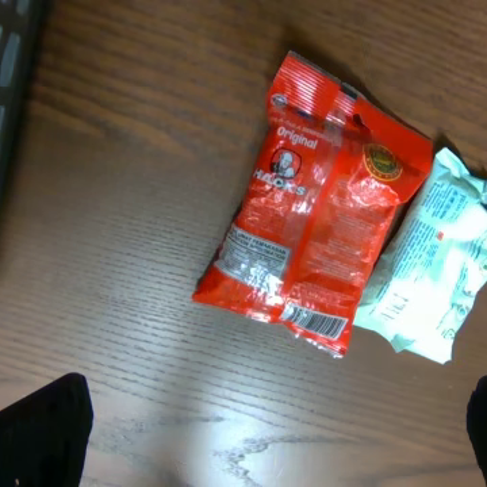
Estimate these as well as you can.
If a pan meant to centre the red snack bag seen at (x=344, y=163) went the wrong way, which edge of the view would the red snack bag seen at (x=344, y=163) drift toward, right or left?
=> Right.
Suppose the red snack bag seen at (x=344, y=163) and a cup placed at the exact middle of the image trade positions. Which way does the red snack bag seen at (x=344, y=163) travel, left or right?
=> Left.
